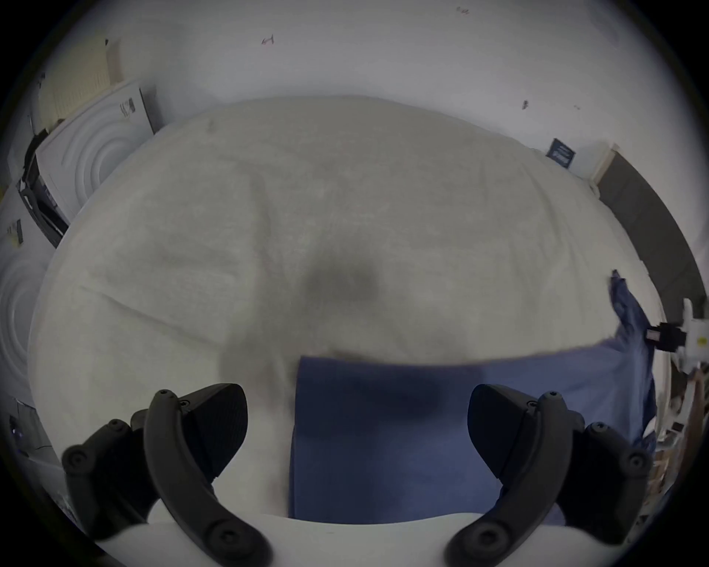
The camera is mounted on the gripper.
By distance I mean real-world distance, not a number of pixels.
The point at (464, 390) is how far from the point at (336, 446)?
8.4 centimeters
The point at (259, 137) is how far from the point at (503, 264)?
37.9 centimeters
The point at (338, 124) is how far from the point at (269, 439)?
43.2 centimeters
